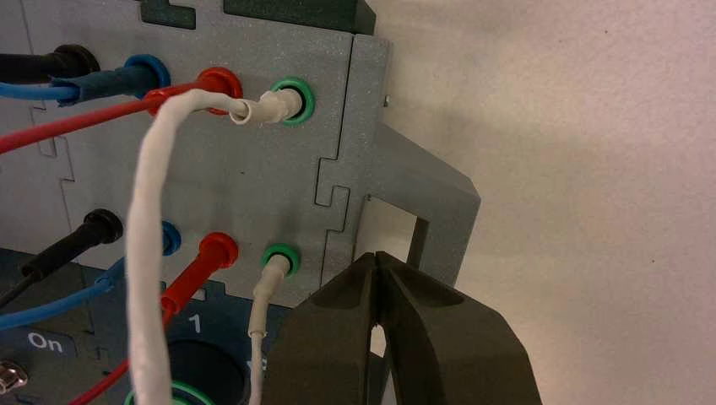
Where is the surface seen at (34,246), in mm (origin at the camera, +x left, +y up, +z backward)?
(123, -18, -136)

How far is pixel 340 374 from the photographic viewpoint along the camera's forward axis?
0.226 feet

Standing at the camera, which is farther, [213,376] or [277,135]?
[213,376]

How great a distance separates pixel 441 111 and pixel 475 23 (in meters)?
0.033

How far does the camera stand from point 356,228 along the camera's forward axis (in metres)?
0.117

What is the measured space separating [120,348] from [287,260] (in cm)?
9.9

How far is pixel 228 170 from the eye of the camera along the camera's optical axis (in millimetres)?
112

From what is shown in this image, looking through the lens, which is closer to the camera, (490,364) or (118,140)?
(490,364)

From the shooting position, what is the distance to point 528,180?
0.147m

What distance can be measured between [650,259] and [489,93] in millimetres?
100

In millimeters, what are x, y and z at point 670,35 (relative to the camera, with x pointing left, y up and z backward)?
(-109, 57, -123)

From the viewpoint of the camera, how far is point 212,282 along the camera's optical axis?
0.437 ft

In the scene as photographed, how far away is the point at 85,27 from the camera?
0.100m

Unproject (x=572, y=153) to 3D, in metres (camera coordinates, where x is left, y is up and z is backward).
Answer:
(-0.085, 0.019, -0.141)

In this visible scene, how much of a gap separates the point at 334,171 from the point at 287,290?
50mm

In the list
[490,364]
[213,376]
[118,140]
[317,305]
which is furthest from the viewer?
[213,376]

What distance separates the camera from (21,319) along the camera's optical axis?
0.084 metres

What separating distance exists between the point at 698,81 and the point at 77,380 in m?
0.283

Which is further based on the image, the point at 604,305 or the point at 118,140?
the point at 604,305

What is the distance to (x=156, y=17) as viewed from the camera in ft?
0.321

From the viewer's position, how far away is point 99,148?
115 millimetres

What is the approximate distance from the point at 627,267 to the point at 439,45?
124 mm

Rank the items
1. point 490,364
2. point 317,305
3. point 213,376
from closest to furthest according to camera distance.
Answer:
point 490,364 < point 317,305 < point 213,376
